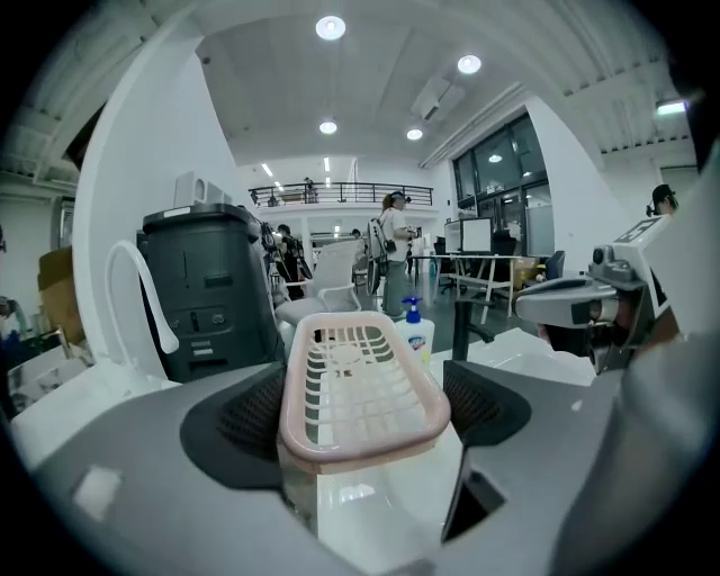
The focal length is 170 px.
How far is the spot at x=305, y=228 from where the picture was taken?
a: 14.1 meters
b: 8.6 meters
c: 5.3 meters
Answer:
c
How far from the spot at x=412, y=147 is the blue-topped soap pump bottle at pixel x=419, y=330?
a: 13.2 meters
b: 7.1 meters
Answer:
b
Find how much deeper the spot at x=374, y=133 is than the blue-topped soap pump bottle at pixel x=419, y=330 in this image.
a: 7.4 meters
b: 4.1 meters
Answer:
b
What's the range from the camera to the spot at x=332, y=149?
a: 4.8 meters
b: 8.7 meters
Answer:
a
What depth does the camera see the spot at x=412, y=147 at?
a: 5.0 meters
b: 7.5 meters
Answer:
a
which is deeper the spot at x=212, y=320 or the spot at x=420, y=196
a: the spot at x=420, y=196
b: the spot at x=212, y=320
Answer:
a
